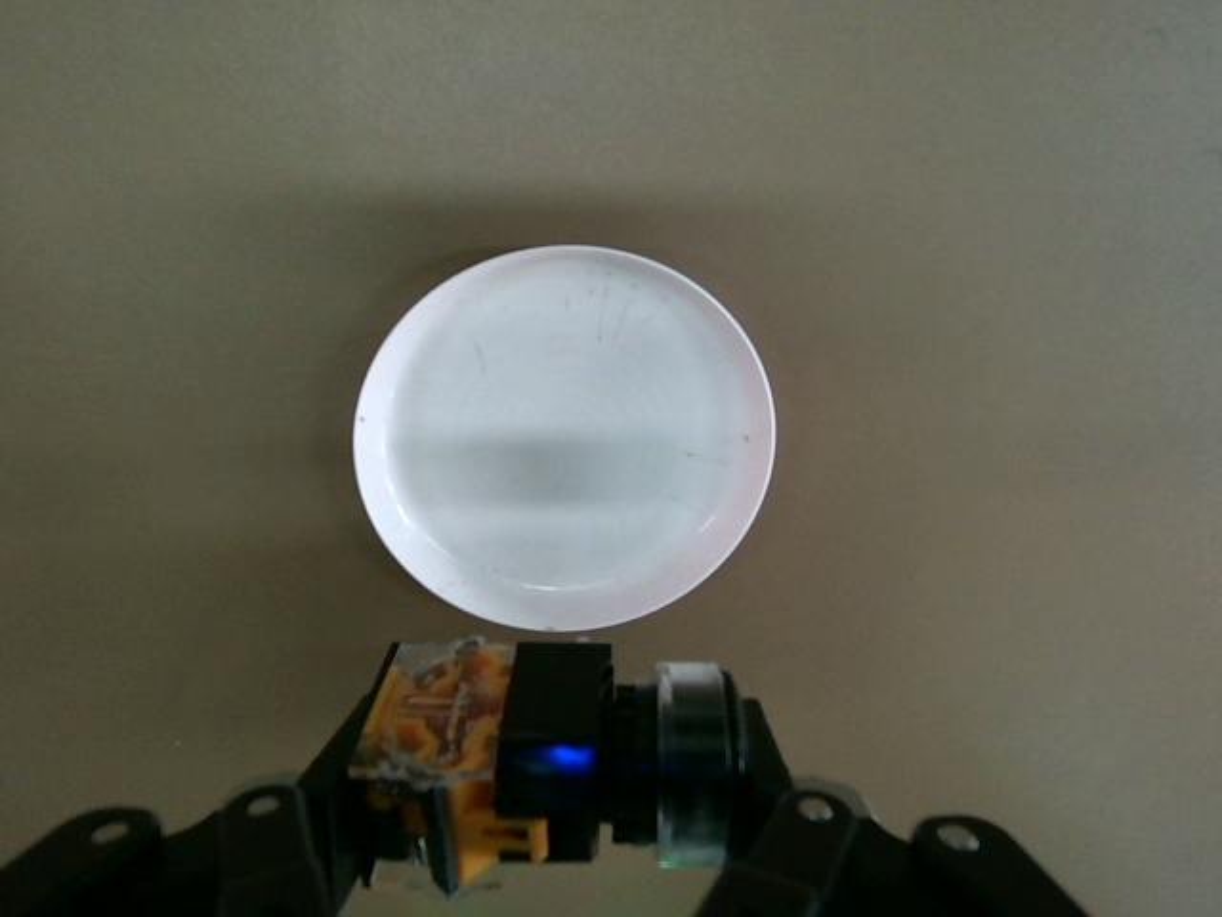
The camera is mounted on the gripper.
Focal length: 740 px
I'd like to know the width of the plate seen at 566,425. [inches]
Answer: 7.3
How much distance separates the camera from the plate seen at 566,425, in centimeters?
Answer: 33.7
